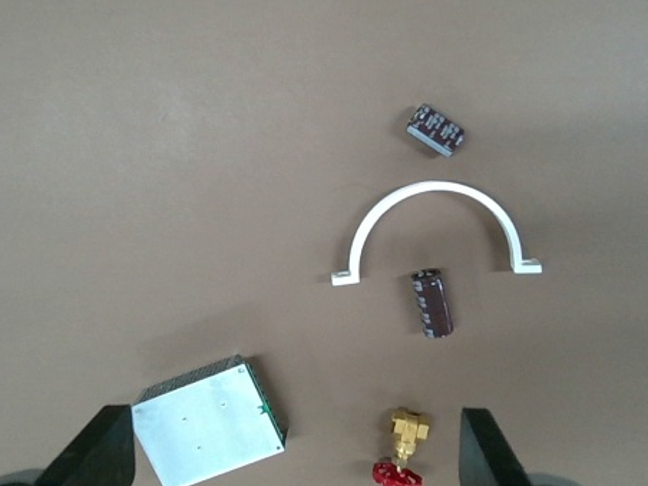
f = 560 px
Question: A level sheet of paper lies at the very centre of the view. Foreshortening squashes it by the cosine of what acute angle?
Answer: ~11 degrees

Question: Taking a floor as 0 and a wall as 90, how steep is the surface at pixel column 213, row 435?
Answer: ~0 degrees

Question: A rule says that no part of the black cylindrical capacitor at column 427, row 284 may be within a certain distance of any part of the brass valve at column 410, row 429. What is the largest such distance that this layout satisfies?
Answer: ~8.9 centimeters

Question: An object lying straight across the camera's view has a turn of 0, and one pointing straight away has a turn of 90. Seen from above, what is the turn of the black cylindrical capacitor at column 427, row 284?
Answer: ~75 degrees

